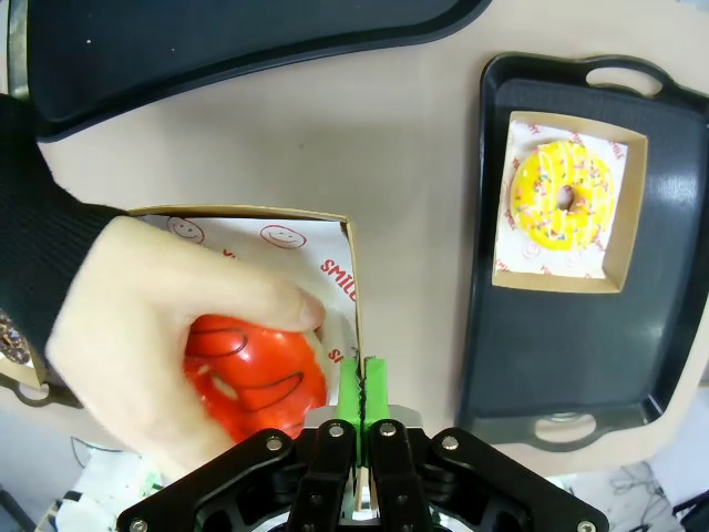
> does the red-glazed donut at (257, 370) sit further than 29 cm away from the lens
Return a boolean.
false
> How long would a straight line from the small cardboard box at (259, 238) to the red-glazed donut at (257, 370) be?
5.1 cm
> Which has the lower depth value, the small cardboard box at (259, 238) or the spot at pixel (608, 417)?
the small cardboard box at (259, 238)
> How far does the spot at pixel (265, 180) lie from the point of view of this shot?
33.5 cm
> From the viewpoint of this shot, is the spot at pixel (99, 172) under 63 cm away? Return a boolean.
true
> Depth check: is the spot at pixel (136, 268) in front of the spot at pixel (271, 98) from the camera's point of view? Return a boolean.
true
> i need the depth for the spot at pixel (147, 481)
66.9 cm
